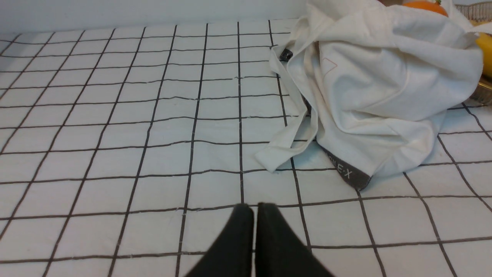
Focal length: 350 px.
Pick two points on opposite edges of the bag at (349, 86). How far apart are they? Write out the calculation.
Physical size: about 18.3 cm
Edges: (280, 76), (460, 103)
Size in the image = sqrt((460 - 280)^2 + (103 - 76)^2) = 182 px
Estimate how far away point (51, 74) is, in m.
0.443
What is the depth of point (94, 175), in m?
0.314
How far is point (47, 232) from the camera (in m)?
0.271
